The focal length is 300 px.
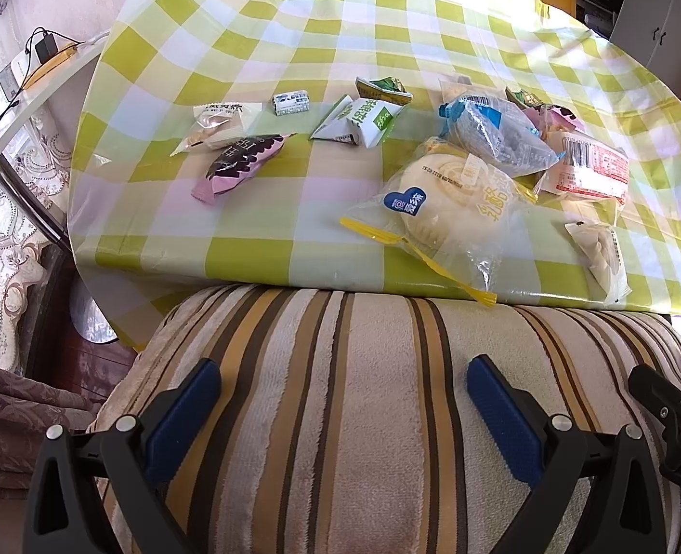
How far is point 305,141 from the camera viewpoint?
0.228 metres

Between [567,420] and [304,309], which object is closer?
[567,420]

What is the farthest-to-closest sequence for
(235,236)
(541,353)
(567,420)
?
(235,236) > (541,353) > (567,420)

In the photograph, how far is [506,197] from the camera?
154 millimetres

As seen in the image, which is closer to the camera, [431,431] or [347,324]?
[431,431]

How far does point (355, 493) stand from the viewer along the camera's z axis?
0.073m

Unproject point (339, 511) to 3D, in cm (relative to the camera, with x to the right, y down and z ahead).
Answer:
(-0.1, 6.9, 6.8)

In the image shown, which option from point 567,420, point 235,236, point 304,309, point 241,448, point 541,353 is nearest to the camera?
point 567,420

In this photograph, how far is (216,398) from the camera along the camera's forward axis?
103 millimetres

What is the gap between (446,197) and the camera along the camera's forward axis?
15.5cm

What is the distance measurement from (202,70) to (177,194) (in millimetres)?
198

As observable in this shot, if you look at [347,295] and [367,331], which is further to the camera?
[347,295]

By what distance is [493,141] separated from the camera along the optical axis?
16.5cm

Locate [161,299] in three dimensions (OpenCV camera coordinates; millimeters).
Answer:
(-149, 18, 215)

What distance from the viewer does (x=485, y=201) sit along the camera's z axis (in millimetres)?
152

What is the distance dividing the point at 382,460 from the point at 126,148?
1.047ft

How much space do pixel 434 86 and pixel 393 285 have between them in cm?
26.9

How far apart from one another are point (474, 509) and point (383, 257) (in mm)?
144

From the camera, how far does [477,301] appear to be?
15.7 centimetres

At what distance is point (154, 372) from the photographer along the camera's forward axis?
120mm

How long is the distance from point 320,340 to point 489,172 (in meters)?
0.142

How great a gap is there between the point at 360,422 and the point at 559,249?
20.3cm

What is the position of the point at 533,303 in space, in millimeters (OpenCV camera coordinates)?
(132, 18, 172)
